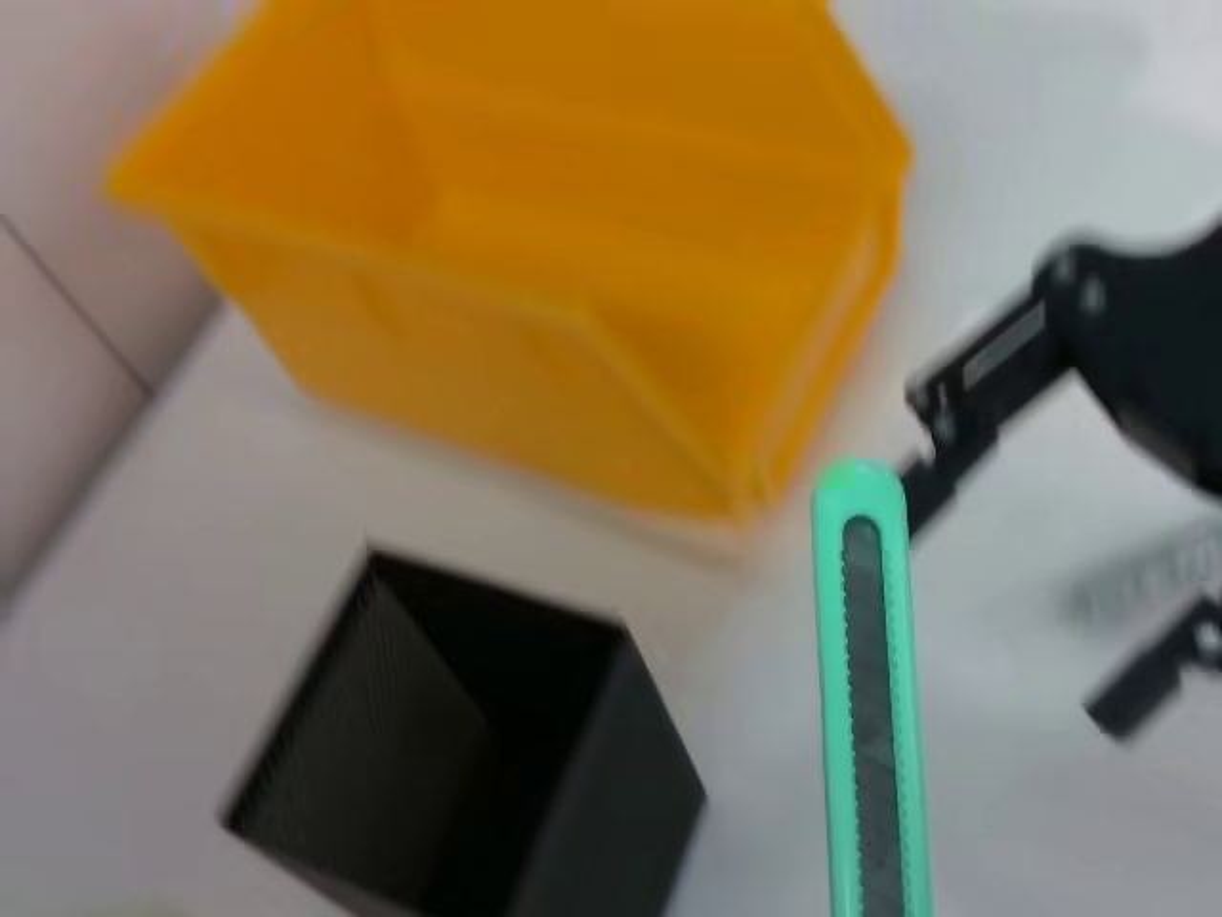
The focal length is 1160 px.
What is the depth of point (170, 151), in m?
0.38
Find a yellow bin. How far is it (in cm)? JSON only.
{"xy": [575, 239], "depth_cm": 46.8}
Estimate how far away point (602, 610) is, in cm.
37.8
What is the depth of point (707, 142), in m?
0.41
